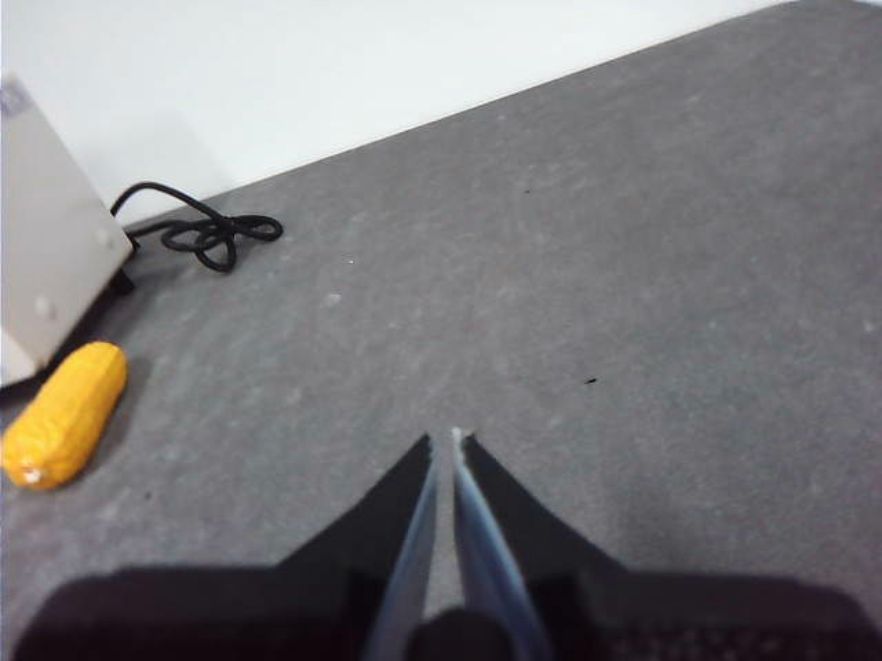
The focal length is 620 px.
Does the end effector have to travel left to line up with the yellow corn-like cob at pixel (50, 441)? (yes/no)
yes
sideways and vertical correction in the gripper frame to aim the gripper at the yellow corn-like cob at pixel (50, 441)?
Move 9.1 in to the left and 4.7 in down.
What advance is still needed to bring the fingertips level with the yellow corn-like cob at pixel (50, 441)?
That'd be 7.8 in.
